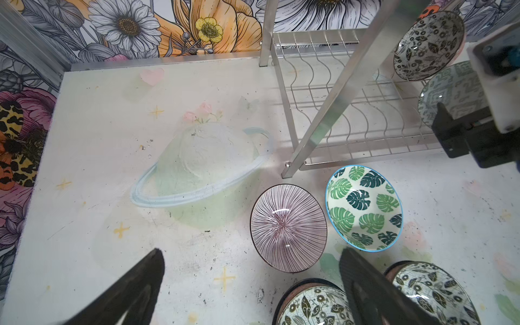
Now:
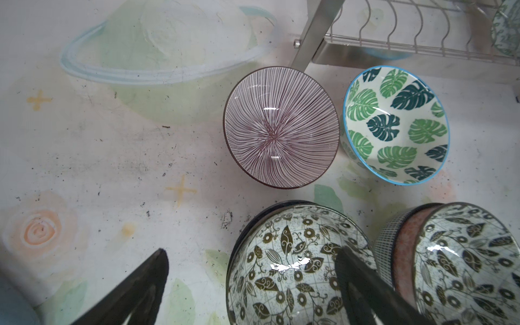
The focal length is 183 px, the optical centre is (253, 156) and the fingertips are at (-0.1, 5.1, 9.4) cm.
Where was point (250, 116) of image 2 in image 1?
[264, 214]
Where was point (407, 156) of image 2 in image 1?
[379, 222]
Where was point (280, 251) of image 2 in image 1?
[303, 316]
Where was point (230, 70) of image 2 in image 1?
[244, 177]
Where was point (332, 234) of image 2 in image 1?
[336, 298]
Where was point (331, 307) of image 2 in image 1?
out of view
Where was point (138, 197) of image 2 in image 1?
[196, 290]
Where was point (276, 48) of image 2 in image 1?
[272, 154]
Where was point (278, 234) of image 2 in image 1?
[299, 303]
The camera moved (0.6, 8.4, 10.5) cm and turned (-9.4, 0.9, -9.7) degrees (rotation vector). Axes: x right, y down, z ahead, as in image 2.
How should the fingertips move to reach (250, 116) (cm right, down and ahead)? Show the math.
Same point in image 1: (264, 214)
Lens distortion: small, but non-square pixels can throw off triangulation
Depth by eye ≈ 20.8 cm
Right of the camera ≈ -0.4 cm
Down from the camera ≈ -4.3 cm
Offset = (right, down, depth) − fingertips = (-0.4, -4.3, 20.8) − (-0.1, 5.1, 9.4) = (-0.3, -9.4, 11.4) cm
Between the fingers? no
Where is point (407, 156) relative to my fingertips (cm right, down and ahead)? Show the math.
Same point in image 1: (379, 222)
Lens distortion: small, but non-square pixels can throw off triangulation
Depth by eye ≈ 21.5 cm
Right of the camera = (x − centre x) × depth ÷ focal length = (407 − 253) × 21.5 ÷ 183 = 18.1 cm
Down from the camera = (y − centre y) × depth ÷ focal length = (156 − 156) × 21.5 ÷ 183 = 0.0 cm
Offset = (right, down, depth) − fingertips = (18.1, 0.0, 21.5) − (-0.1, 5.1, 9.4) = (18.2, -5.1, 12.1) cm
Between the fingers? no
